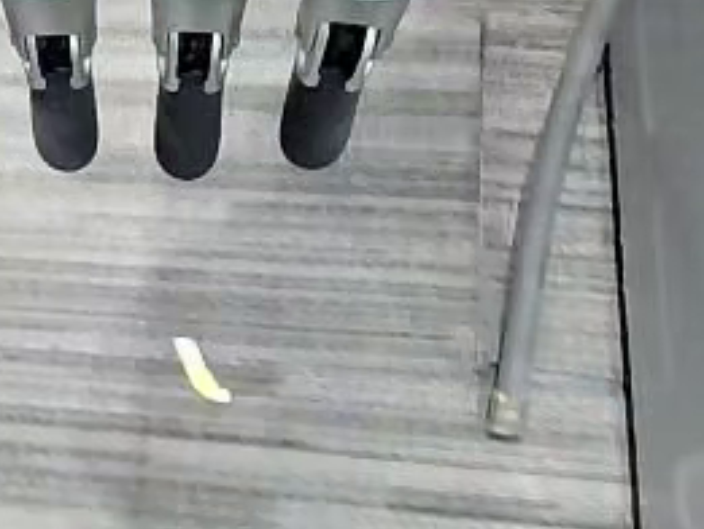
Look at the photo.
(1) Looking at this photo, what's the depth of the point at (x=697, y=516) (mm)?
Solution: Around 585 mm.
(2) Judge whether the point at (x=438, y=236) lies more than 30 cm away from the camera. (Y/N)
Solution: Y.
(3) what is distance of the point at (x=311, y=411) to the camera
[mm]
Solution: Around 640 mm.
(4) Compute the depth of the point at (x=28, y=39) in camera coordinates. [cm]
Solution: Around 15.6 cm.
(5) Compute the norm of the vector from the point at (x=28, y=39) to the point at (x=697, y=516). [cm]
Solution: Around 54.3 cm.
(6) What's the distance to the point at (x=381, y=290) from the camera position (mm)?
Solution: Around 686 mm.
